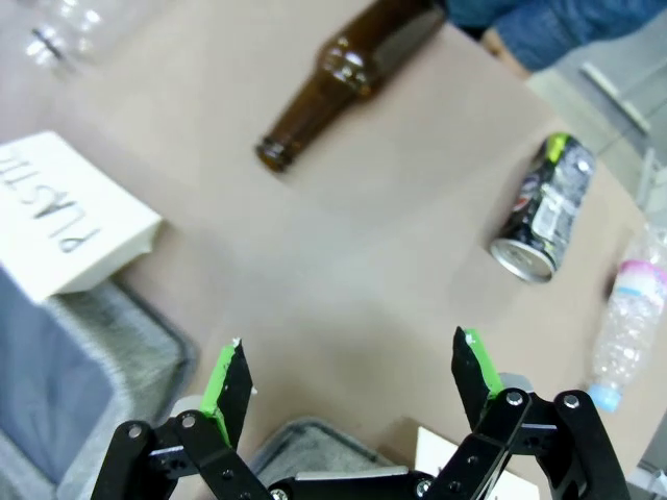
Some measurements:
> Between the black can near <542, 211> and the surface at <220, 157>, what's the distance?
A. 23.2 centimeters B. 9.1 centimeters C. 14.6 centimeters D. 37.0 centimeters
A
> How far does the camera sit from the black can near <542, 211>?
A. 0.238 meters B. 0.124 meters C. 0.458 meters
A
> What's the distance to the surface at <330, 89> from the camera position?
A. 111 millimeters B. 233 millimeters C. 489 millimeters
B
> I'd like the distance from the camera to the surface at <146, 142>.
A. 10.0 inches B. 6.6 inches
A
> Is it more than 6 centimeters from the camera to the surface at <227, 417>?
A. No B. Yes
B
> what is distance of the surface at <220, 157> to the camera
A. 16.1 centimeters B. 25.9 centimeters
B
